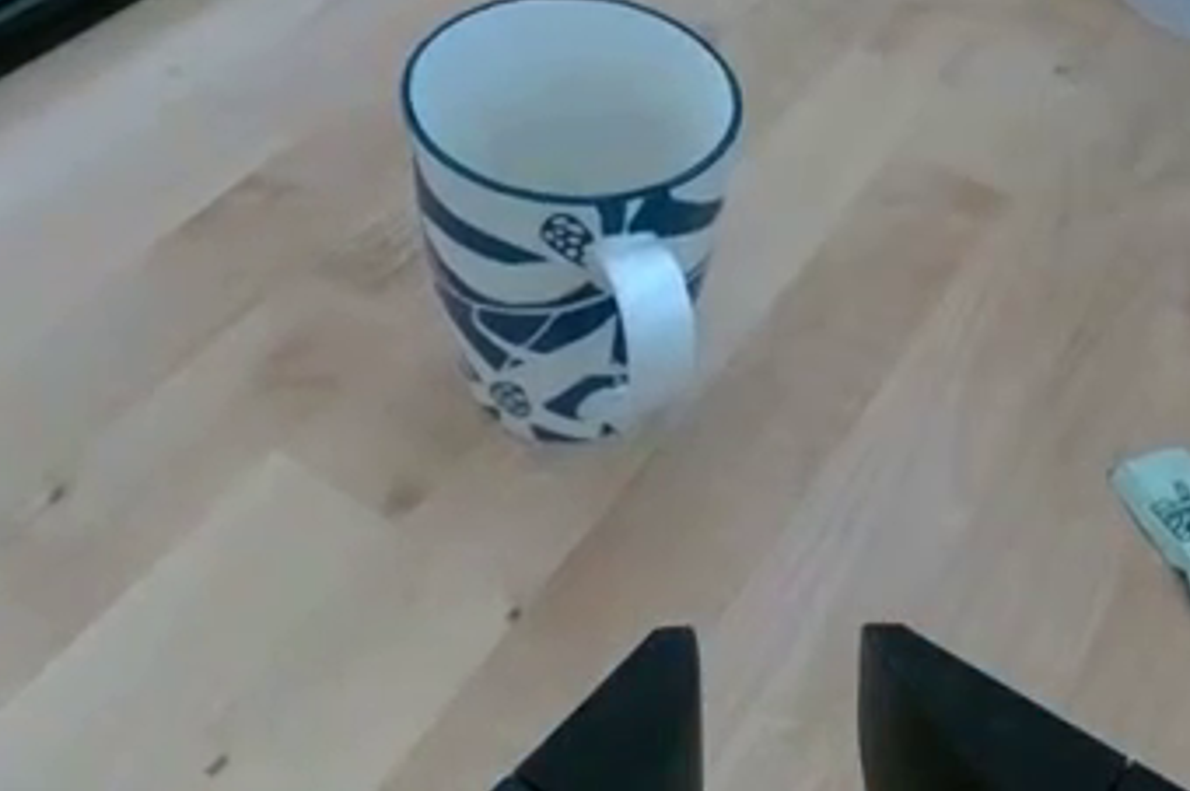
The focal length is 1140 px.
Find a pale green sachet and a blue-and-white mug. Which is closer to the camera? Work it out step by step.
Pale green sachet: at (1184, 509), depth ≈ 36.0 cm
Blue-and-white mug: at (568, 96), depth ≈ 31.9 cm
Comparison: 31.9 < 36.0
Closer to the camera: blue-and-white mug
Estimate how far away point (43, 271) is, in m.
0.375
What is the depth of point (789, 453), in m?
0.359
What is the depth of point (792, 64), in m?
0.483
